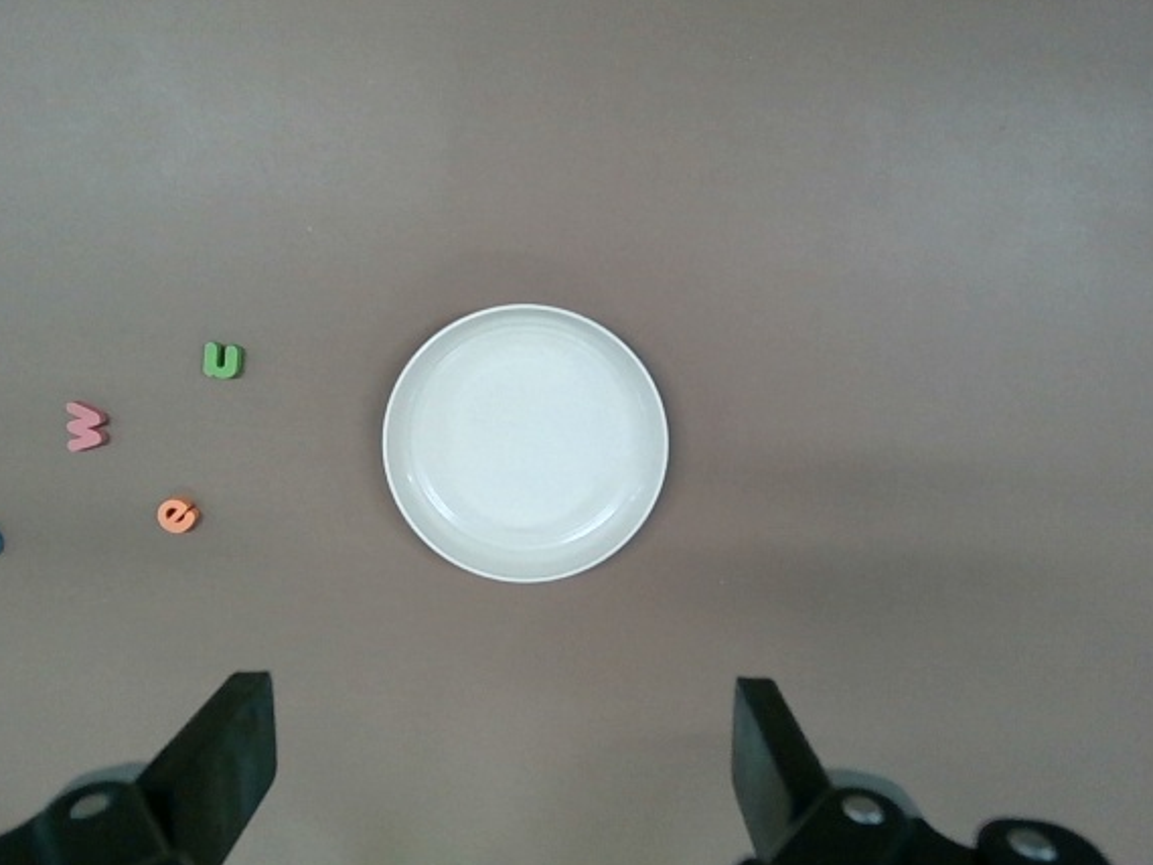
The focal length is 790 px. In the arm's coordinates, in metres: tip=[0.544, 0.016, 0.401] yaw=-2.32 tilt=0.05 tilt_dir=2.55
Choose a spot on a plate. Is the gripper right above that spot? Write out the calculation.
Plate: pixel (523, 432)
Where the gripper would land: (537, 403)
Gap right in the picture ≈ -0.010 m
Gap up in the picture ≈ -0.020 m
Picture right, in the arm's axes = (cos(yaw), sin(yaw)) = (cos(-2.32), sin(-2.32)) = (-0.681, -0.732)
Picture up, in the arm's axes = (-sin(yaw), cos(yaw)) = (0.732, -0.681)
Move = gap right × picture right + gap up × picture up = -0.010 × (-0.681, -0.732) + (-0.020) × (0.732, -0.681) = (-0.008, 0.021) m
New position = tip + move = (0.544, 0.016) + (-0.008, 0.021) = (0.536, 0.037) m
Distance to move = √((-0.008)² + 0.021²) = 0.022 m
Lined up (within 0.02 m)? 0.022 ≥ 0.02, so no
